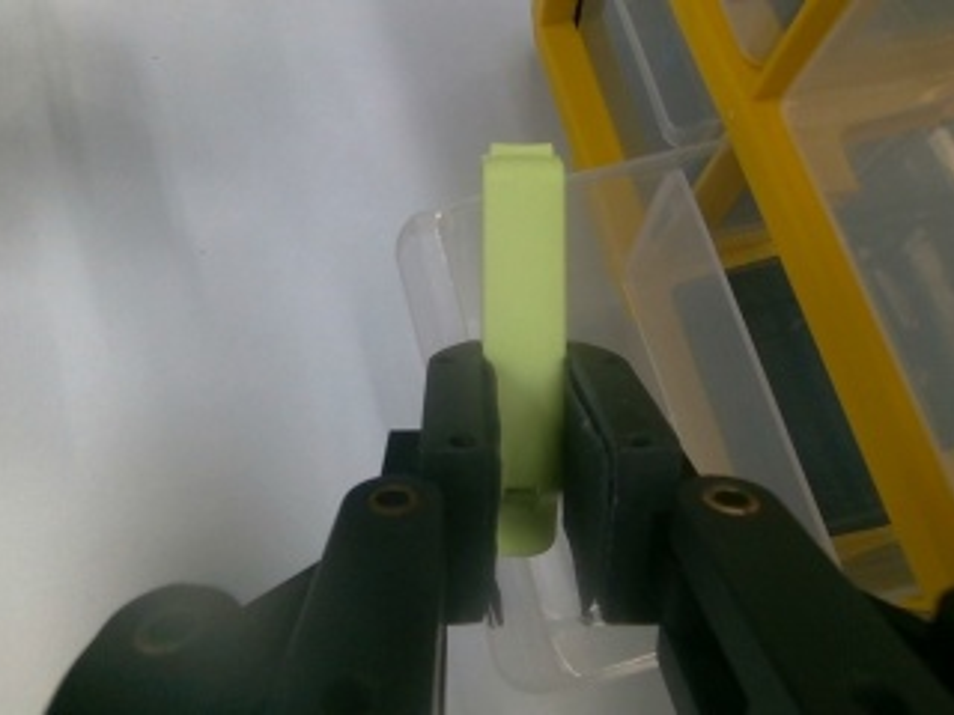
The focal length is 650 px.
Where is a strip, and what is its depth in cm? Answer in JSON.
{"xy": [523, 320], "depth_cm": 8.7}
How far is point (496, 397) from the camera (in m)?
0.083
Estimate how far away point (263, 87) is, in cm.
30.1
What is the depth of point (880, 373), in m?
0.138
